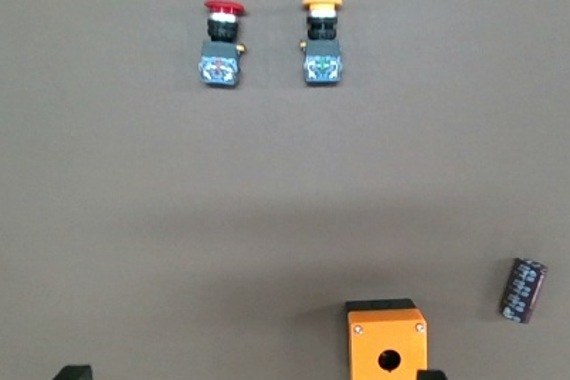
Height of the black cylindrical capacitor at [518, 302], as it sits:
3 cm
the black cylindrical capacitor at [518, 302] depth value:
56 cm
